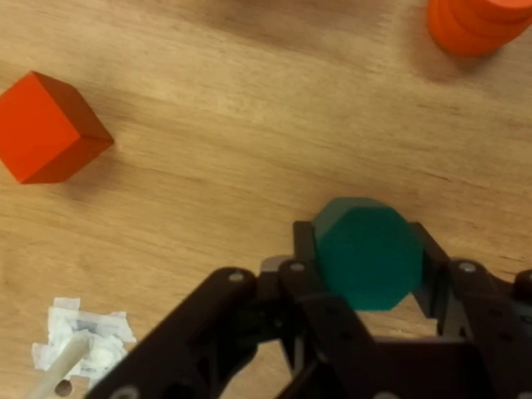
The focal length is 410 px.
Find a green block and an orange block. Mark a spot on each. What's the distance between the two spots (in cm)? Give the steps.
Green block: at (368, 244), depth ≈ 14.0 cm
Orange block: at (40, 128), depth ≈ 15.7 cm
Offset across the image ≈ 13.0 cm
Depth offset = 15.7 - 14.0 = 1.7 cm
Straight-line distance = √(offset across the image² + depth offset²) = √(13.0² + 1.7²) = 13.1 cm
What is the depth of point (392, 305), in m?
0.146
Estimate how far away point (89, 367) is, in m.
0.193
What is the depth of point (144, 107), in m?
0.184
